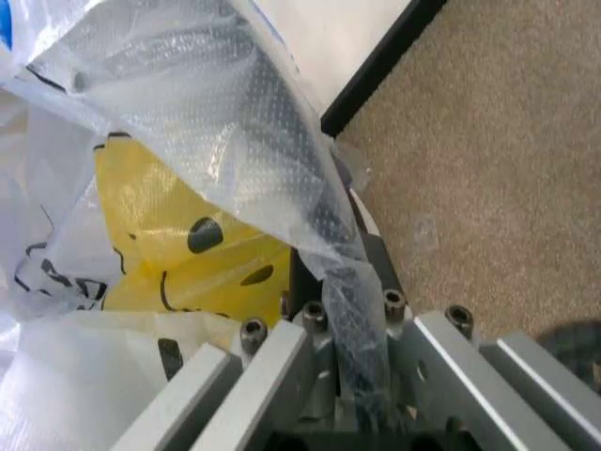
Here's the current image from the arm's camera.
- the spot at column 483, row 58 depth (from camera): 408 millimetres
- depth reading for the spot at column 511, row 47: 387 millimetres
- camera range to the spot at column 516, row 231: 363 millimetres
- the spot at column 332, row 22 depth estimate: 399 millimetres
